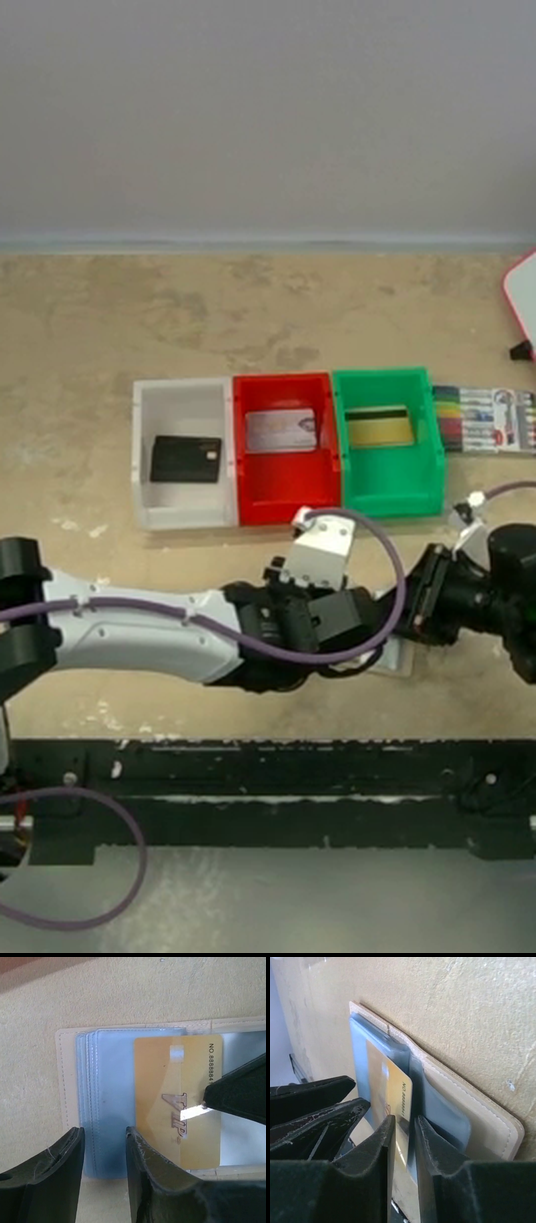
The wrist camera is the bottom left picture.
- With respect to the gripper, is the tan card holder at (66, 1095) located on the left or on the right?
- It's left for the tan card holder at (66, 1095).
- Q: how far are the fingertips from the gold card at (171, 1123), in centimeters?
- The fingertips are 4.3 cm from the gold card at (171, 1123).
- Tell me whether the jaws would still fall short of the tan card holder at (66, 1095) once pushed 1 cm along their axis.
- Yes
